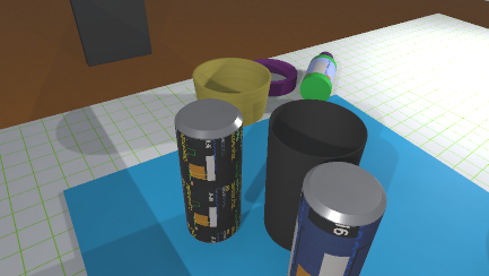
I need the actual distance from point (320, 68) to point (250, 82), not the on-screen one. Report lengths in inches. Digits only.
4.5
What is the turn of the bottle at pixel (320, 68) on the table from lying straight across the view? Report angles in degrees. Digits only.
71
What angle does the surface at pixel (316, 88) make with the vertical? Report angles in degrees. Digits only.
0
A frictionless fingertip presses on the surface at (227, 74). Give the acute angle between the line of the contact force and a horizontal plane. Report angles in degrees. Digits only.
6
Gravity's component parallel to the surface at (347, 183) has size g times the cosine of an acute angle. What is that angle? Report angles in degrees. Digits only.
90
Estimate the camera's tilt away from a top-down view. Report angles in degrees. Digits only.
52
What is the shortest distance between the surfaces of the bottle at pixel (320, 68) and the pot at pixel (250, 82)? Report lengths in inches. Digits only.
2.2
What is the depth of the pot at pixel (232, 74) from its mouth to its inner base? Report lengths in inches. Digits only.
2.2
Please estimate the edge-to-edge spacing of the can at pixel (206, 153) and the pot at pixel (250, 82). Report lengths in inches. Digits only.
5.1
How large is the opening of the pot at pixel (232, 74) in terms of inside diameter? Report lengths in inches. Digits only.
4.2
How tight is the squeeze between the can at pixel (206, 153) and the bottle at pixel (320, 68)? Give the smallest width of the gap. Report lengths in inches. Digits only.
9.4
